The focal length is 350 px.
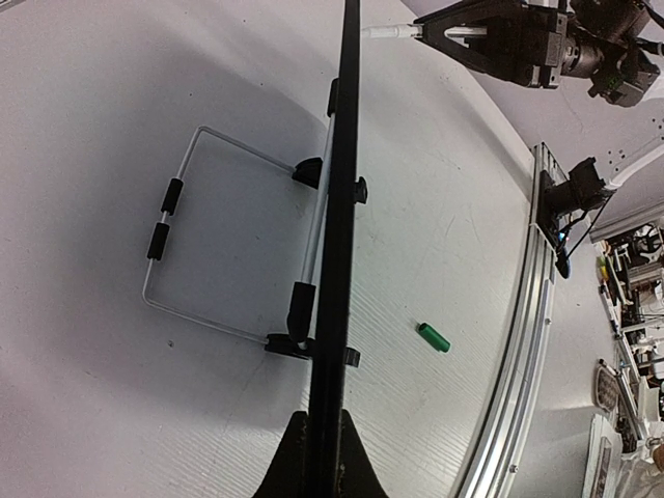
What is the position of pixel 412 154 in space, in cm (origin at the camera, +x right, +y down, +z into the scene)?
(11.6, -11.5, 43.8)

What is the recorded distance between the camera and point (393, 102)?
1.508ft

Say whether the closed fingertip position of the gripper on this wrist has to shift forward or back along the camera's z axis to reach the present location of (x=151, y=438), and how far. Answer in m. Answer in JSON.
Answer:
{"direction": "forward", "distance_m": 0.098}

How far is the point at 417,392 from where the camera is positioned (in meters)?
0.32

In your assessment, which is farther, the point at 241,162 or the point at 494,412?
the point at 494,412

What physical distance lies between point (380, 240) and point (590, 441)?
2.115 feet

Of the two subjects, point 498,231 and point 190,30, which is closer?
point 190,30

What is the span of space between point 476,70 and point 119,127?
0.29m

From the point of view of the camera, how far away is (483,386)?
37.2 centimetres

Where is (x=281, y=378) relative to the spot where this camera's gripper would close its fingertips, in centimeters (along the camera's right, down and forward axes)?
(-3.2, 5.1, 16.1)

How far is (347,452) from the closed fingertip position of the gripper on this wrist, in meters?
0.03

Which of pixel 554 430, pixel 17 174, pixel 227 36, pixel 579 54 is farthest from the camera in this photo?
pixel 554 430

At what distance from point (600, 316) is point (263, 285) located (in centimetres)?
85.4

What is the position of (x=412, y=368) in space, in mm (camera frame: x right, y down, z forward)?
(87, 123, 324)

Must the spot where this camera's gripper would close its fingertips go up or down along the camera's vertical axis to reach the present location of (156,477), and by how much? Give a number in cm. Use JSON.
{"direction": "down", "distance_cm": 10.5}

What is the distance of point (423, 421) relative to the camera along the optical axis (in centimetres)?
31.0

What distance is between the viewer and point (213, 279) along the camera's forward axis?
253mm

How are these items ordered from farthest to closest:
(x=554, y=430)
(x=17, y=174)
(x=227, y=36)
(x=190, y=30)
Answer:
(x=554, y=430), (x=227, y=36), (x=190, y=30), (x=17, y=174)

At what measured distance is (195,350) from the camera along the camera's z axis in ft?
0.75

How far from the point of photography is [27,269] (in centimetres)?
18.2

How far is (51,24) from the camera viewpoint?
23.2 centimetres

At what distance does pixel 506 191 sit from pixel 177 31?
21.88 inches

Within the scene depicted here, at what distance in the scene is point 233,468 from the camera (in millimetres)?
211

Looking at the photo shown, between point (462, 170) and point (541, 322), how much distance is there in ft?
0.88

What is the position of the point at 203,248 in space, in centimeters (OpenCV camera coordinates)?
(-9.0, 0.4, 25.7)

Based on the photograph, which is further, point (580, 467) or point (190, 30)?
point (580, 467)

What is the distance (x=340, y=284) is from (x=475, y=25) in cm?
25.2
